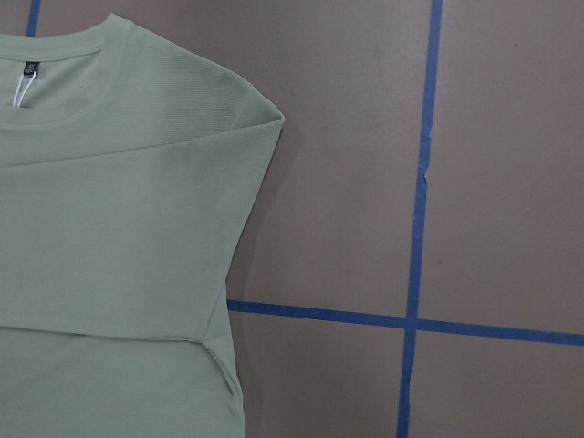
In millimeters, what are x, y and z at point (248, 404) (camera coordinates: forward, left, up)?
(376, 40, -167)

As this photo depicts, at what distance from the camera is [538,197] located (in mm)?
379

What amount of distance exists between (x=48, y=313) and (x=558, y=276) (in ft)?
1.522

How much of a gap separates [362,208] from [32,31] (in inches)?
14.88

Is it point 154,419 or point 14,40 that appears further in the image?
point 14,40

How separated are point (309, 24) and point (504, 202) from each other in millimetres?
248

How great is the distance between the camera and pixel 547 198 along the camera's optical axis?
378 millimetres

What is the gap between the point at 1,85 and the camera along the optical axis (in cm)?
42.2

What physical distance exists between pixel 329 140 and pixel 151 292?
217mm

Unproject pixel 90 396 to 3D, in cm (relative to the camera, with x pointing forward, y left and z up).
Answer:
(38.3, 18.4, -16.3)

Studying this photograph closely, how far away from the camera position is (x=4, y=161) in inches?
16.26

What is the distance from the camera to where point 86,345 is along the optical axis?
38.8 centimetres

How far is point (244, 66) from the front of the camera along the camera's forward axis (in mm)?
409

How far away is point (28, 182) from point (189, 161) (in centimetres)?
15.9

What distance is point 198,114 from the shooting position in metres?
0.406

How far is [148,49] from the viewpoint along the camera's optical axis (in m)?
0.415

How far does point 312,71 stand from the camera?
0.404 meters

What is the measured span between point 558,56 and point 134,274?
0.443 metres

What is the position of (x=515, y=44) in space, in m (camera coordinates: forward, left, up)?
(0.394, -0.208, 0.163)

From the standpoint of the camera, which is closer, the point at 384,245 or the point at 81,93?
the point at 384,245

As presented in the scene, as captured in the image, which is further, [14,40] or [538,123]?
[14,40]
